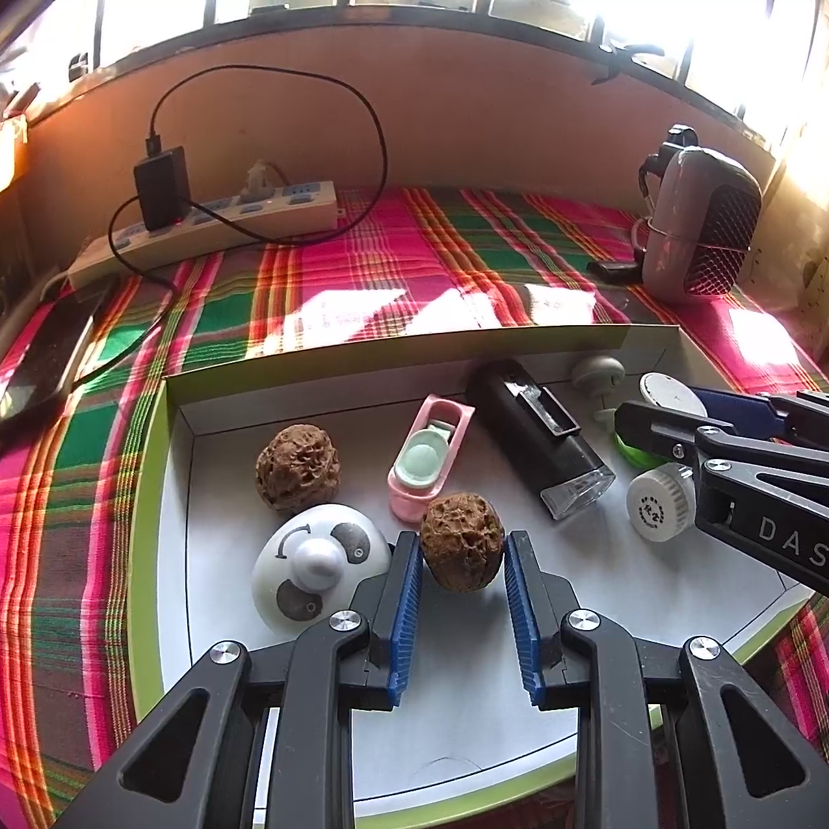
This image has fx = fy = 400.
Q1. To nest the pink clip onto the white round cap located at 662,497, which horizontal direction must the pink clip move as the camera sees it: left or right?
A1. right

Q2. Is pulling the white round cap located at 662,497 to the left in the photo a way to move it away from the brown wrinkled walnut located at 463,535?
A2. no

